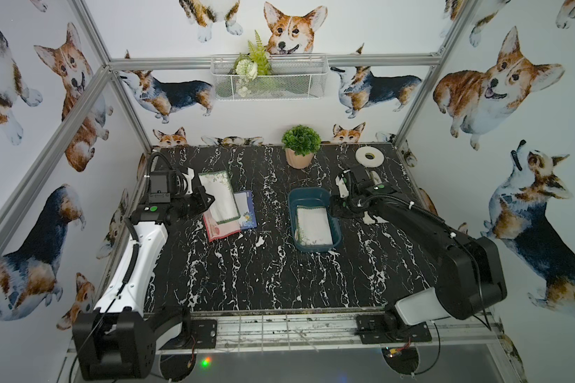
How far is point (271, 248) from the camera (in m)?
0.921
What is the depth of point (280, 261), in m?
0.891
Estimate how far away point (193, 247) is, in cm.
92.6
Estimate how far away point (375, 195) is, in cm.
61.3
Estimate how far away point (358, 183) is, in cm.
69.1
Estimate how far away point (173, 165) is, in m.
1.179
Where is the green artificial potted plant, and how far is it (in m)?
(302, 140), 1.018 m
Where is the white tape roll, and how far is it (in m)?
(360, 156), 1.194 m
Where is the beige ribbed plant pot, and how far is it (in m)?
(299, 161), 1.096 m
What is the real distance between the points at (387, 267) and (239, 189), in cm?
60.6
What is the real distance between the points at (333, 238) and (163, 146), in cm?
88.0
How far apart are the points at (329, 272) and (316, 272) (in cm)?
4.2
